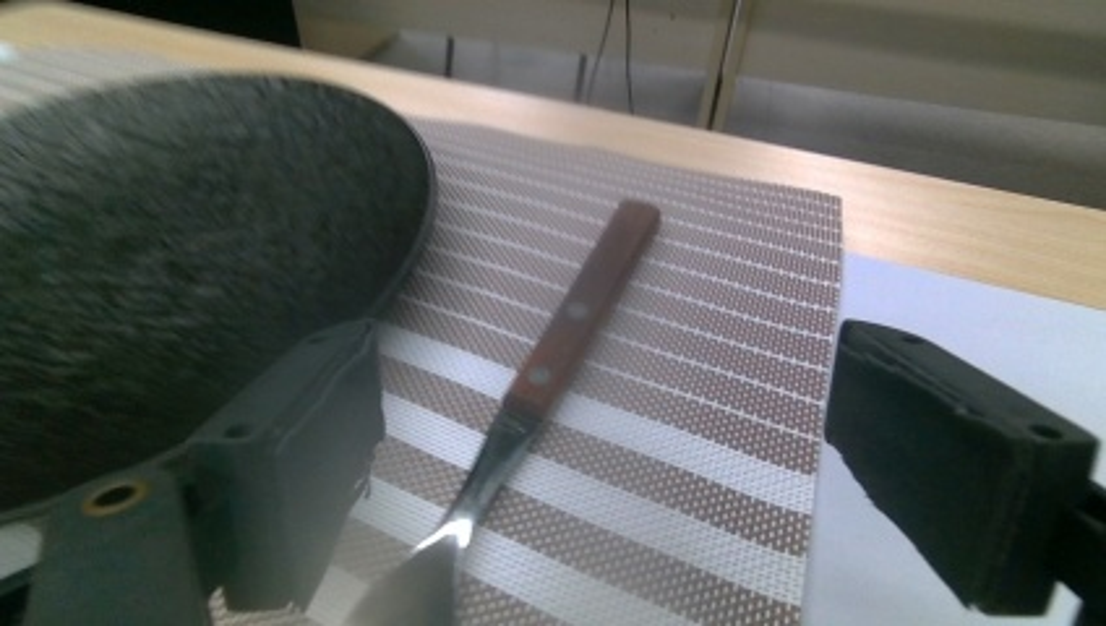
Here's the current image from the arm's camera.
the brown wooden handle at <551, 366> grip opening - 1.3 centimeters
